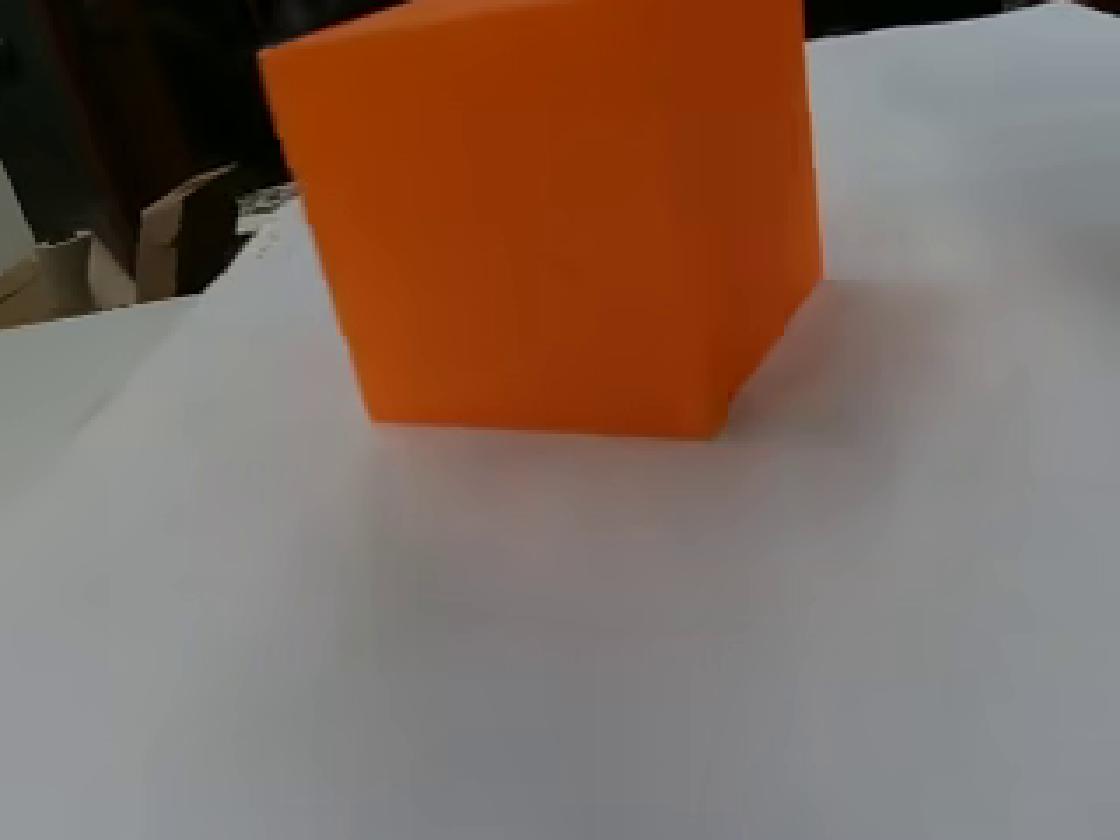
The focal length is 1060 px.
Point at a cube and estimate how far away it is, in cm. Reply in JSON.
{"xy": [561, 211], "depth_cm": 11.0}
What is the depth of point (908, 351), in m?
0.133
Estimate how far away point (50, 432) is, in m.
0.466
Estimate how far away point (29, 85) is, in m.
3.411
